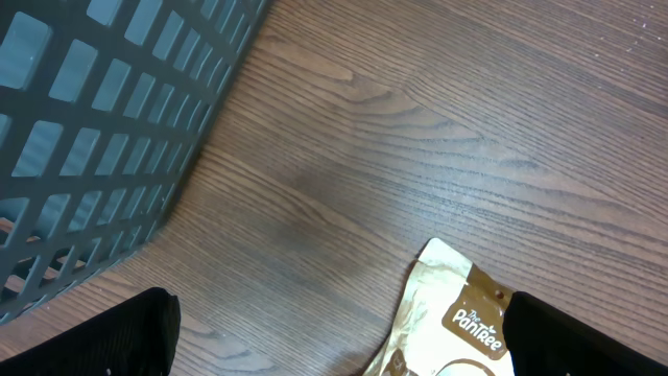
Is the packet near (446, 343) left or right of the robot hand?

right

How far forward along the gripper's axis does the packet near (446, 343) sit relative to the gripper's fingertips? Report lengths in inches. Round it. Leave out the unit.

5

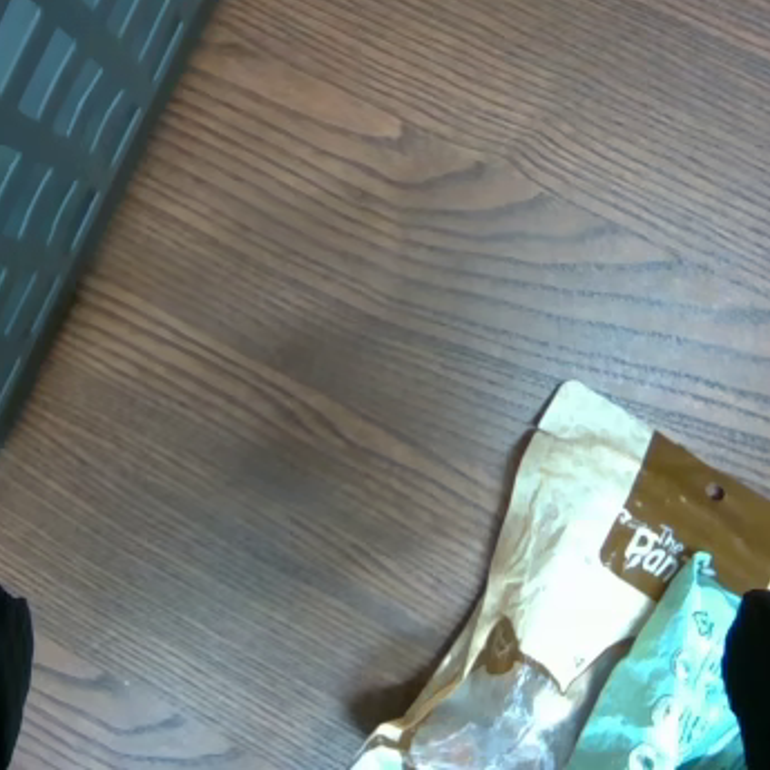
Is the snack bag near (621, 505) left or right of the robot hand?

right

How far forward along the gripper's axis does the snack bag near (621, 505) sit relative to the gripper's fingertips? Report lengths in inches. Round it. Leave out the unit.

7

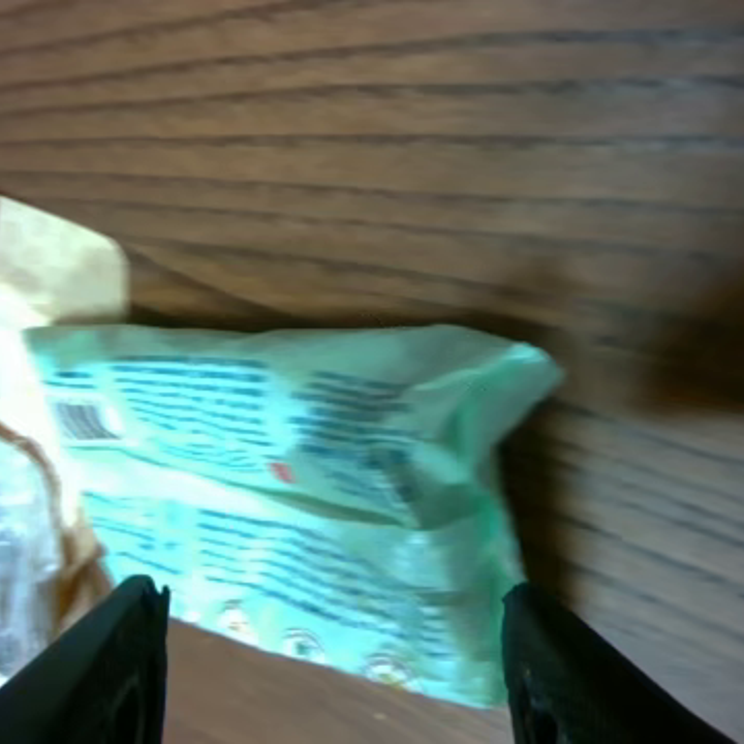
Is the mint-green wipes packet near (282, 453) left or right of the robot hand?

left

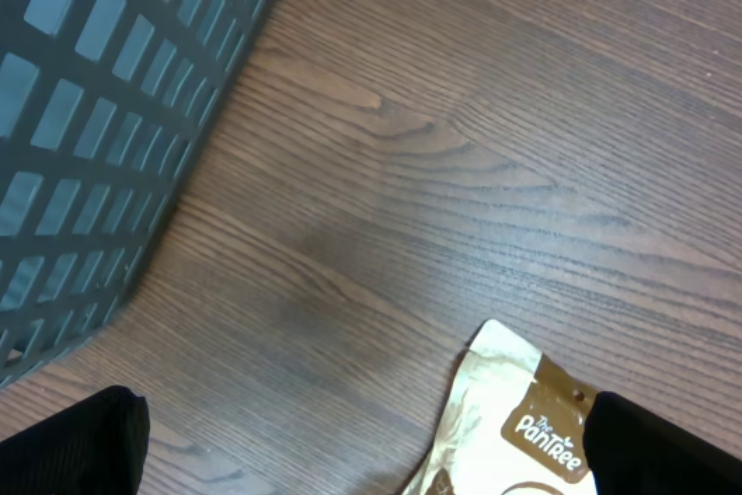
Is the packet near (507, 460) left or right of the robot hand?

right

